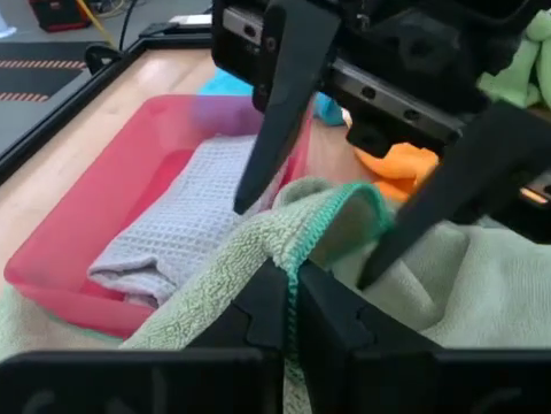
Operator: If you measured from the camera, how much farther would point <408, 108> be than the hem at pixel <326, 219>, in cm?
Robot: 4.3
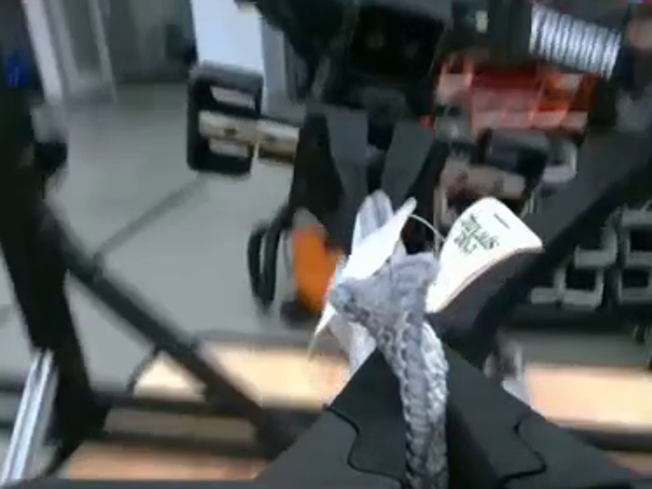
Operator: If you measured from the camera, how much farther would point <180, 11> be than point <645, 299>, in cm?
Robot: 328.0
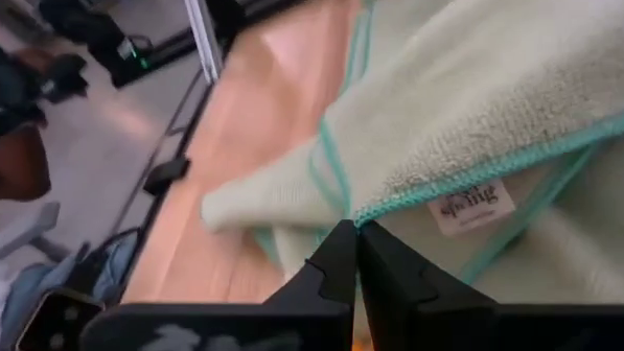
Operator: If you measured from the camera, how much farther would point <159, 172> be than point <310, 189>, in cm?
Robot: 16.6
